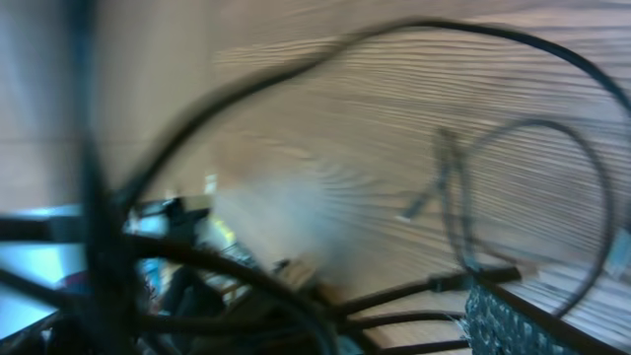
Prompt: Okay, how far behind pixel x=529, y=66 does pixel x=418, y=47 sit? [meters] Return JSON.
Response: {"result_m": 0.077}

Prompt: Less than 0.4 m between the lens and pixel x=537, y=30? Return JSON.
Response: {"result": true}

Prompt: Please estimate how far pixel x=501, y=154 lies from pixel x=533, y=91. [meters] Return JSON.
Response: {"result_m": 0.052}

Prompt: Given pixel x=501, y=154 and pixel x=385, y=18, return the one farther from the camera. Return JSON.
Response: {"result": "pixel x=385, y=18"}

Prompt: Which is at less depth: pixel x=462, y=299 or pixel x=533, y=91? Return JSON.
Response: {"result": "pixel x=533, y=91"}

